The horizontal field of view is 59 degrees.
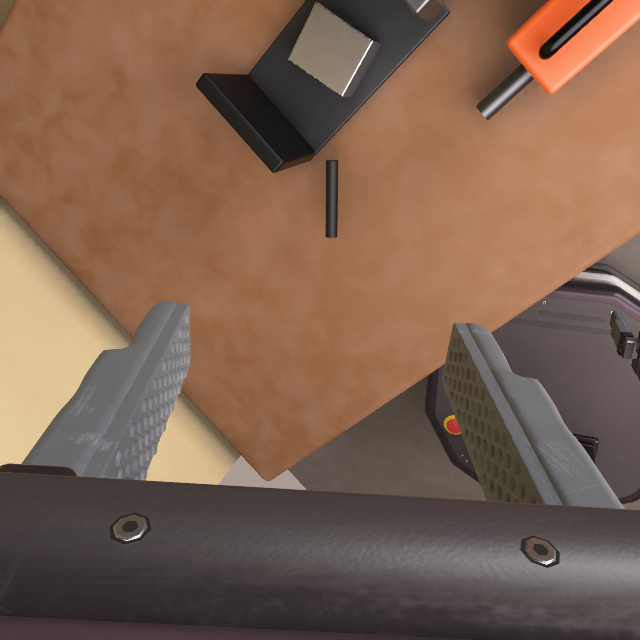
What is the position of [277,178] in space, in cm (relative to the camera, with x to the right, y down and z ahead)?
(-4.4, -14.5, 57.3)

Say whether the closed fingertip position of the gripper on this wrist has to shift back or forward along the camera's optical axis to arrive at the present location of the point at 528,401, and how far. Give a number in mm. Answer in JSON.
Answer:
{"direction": "back", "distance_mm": 40}

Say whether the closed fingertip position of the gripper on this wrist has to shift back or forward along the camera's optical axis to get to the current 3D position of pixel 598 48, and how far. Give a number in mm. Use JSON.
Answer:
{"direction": "forward", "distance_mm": 213}

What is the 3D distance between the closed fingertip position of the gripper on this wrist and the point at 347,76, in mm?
384

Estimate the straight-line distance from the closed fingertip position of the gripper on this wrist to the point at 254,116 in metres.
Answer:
0.374

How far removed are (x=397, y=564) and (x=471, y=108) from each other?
19.32 inches

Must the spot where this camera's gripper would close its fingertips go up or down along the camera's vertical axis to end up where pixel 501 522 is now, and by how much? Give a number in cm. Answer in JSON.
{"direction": "down", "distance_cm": 2.0}

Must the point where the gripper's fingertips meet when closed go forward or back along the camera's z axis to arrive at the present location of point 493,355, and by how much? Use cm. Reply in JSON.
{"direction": "back", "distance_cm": 2.1}

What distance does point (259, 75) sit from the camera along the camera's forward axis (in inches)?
21.08

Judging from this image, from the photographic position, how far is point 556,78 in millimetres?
391

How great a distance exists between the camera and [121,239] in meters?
0.666

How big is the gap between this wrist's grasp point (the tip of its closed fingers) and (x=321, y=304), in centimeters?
44.7

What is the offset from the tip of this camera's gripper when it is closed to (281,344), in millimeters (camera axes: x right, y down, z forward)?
(-44, 22, 483)

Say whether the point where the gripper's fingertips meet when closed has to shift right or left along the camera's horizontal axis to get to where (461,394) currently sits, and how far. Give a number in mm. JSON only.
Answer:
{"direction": "right", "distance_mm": 37}

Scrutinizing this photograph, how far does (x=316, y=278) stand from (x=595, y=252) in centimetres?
27.0

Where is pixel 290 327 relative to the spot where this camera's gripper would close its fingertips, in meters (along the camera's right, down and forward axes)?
(-0.033, 0.002, 0.470)

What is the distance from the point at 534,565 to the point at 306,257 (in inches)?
21.18

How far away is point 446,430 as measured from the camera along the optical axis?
3.975 feet

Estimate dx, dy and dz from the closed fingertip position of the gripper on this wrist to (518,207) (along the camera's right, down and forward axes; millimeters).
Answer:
(180, -109, 344)

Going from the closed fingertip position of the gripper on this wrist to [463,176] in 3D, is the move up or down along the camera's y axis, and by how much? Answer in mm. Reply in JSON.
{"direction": "up", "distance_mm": 138}
